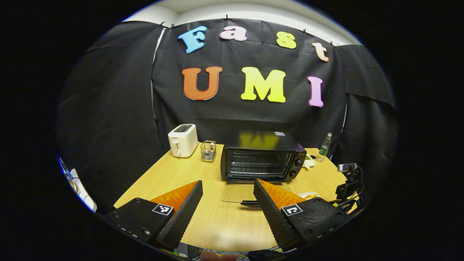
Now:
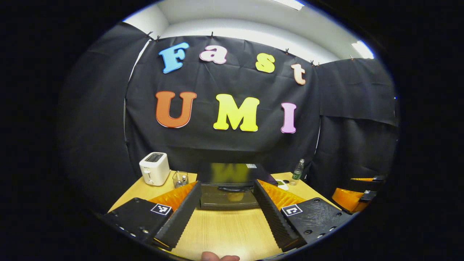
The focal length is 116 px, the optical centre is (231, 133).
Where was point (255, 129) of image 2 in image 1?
[283, 100]
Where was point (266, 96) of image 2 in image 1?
[292, 70]
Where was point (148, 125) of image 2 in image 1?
[176, 100]
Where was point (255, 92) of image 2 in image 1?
[280, 65]
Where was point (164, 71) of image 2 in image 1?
[187, 51]
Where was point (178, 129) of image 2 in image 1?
[206, 102]
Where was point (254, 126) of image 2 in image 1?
[281, 97]
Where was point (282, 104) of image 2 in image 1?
[308, 77]
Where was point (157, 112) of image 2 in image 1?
[185, 87]
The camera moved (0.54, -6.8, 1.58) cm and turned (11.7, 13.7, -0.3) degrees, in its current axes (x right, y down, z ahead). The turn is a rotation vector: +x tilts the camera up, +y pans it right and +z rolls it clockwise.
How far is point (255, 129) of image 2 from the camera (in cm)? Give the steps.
Same point in image 1: (283, 100)
Lens distortion: too large to triangulate
Depth ≈ 87.7 cm
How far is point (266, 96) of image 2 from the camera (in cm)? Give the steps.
Same point in image 1: (292, 70)
Lens distortion: too large to triangulate
Depth ≈ 86.9 cm
